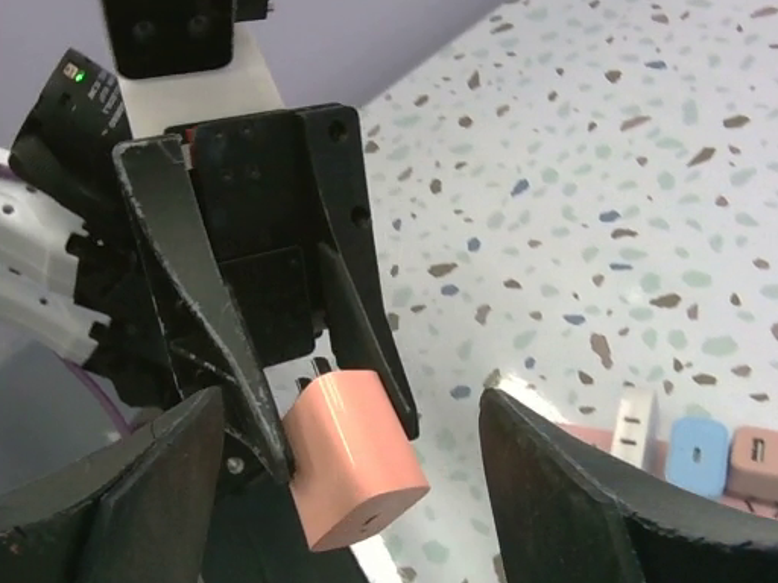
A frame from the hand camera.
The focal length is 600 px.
Looking at this image, is the small pink-orange block at (x=359, y=479) narrow enough for a gripper whose fingers open to 6 cm? (Y/N)
Y
Going by the image alone, is the small pink-orange block at (x=359, y=479) on the right or the left of the blue block at (x=696, y=466)?
left
The small pink-orange block at (x=359, y=479) is fixed. To meet it, should the blue block at (x=696, y=466) go farther from the camera or closer to the camera? Reply with one of those two words.
closer
